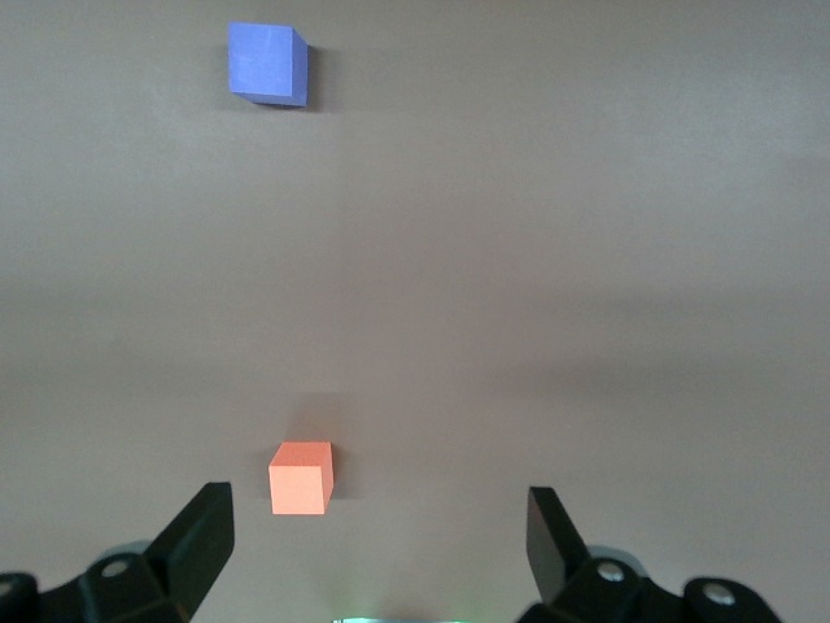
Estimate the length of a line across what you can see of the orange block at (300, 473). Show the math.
Actual size ≈ 8.4 cm
Edges: (300, 441), (300, 514)
Size in pixels = 514 - 441 = 73 px
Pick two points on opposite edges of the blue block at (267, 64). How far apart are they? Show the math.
Actual size ≈ 7.2 cm
Edges: (228, 64), (306, 64)
Size in pixels = 306 - 228 = 78 px
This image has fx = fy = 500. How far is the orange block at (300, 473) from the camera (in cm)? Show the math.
Distance = focal length × actual size / size in pixels = 500 × 8.4 / 73 = 57.5 cm
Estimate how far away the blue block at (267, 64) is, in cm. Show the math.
Distance = focal length × actual size / size in pixels = 500 × 7.2 / 78 = 46.2 cm
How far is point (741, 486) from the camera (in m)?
0.628
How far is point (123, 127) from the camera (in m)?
0.529
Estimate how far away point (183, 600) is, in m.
0.120
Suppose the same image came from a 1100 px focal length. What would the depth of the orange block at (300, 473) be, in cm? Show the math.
Distance = focal length × actual size / size in pixels = 1100 × 8.4 / 73 = 126.6 cm
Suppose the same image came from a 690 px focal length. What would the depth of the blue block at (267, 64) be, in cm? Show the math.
Distance = focal length × actual size / size in pixels = 690 × 7.2 / 78 = 63.7 cm
